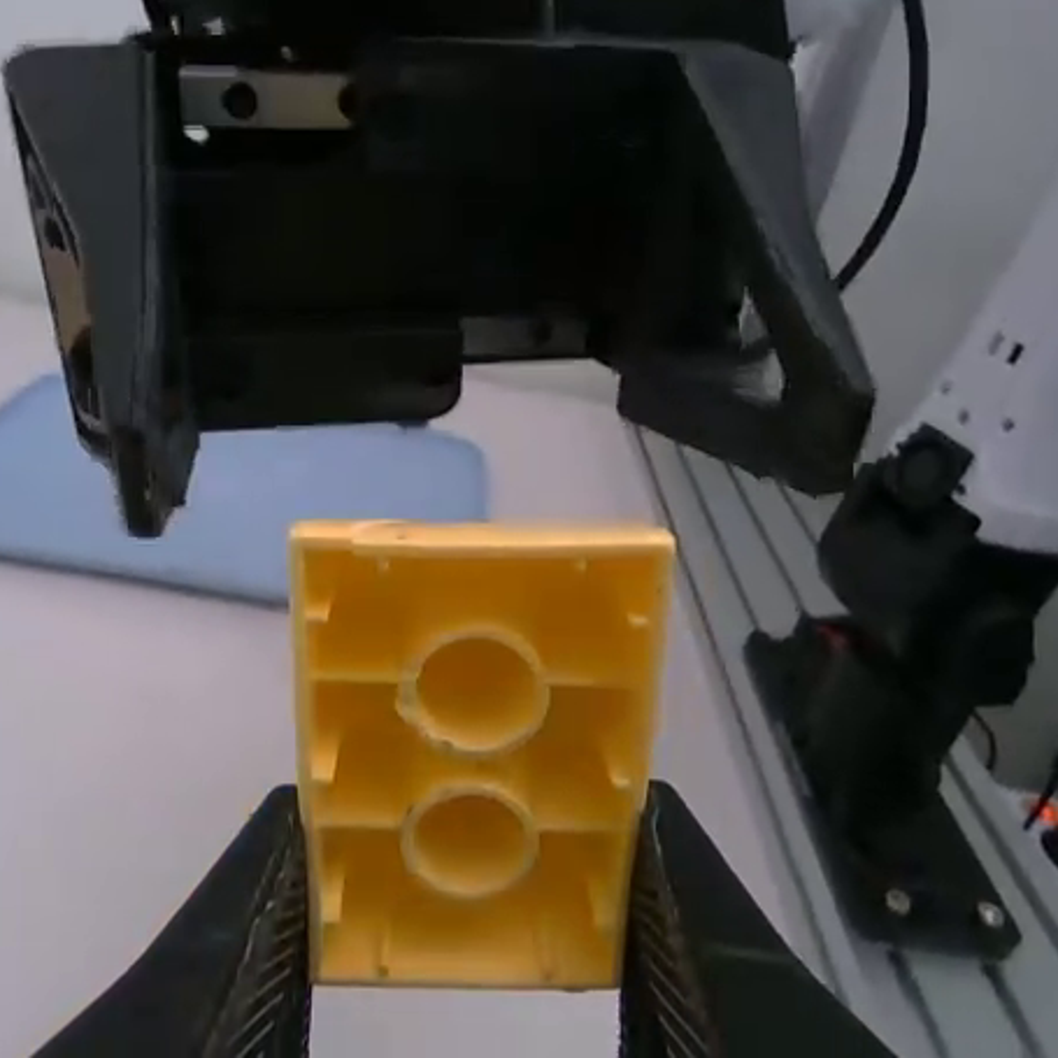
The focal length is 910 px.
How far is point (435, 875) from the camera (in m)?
0.081
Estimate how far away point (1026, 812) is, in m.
0.529
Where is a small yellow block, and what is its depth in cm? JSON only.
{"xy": [480, 661], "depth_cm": 8.2}
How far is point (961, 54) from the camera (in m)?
0.758
